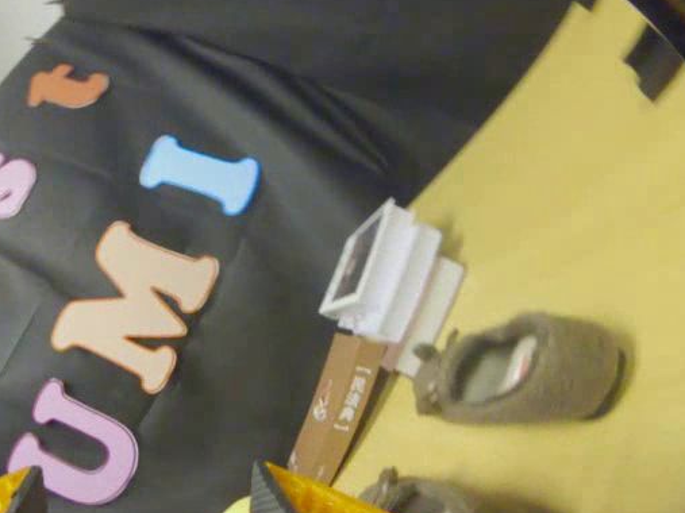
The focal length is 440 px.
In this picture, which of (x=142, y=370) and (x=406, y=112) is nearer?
(x=142, y=370)

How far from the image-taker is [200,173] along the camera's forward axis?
1.124m

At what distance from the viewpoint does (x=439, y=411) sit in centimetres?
34.1

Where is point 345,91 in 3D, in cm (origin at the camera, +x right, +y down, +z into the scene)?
(5.0, -54.5, 123.2)

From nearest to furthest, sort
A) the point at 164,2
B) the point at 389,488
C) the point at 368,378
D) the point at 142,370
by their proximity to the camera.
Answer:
the point at 389,488 < the point at 368,378 < the point at 142,370 < the point at 164,2

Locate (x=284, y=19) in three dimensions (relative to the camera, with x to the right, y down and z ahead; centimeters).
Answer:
(-7.8, -73.6, 105.3)

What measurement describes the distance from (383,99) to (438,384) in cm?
106.7

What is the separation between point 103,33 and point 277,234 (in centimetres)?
100.7

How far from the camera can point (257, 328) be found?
1.031 meters

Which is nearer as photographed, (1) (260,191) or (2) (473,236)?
(2) (473,236)

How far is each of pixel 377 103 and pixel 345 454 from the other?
3.416 ft

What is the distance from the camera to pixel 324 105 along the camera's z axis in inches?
49.26

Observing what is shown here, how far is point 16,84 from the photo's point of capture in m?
1.087

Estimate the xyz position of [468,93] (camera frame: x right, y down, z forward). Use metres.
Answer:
(0.379, -0.479, 1.081)

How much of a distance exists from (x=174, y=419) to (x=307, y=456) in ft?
1.432

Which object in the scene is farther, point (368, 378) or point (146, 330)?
point (146, 330)

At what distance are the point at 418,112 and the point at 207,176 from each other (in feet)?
2.096

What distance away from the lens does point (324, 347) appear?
1.055 metres

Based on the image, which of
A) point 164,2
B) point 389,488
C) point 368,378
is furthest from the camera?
point 164,2

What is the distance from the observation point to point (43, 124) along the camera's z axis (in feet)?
3.470

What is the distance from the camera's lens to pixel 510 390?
0.926ft

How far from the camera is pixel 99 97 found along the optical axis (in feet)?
3.708

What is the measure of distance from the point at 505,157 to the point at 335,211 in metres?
0.609
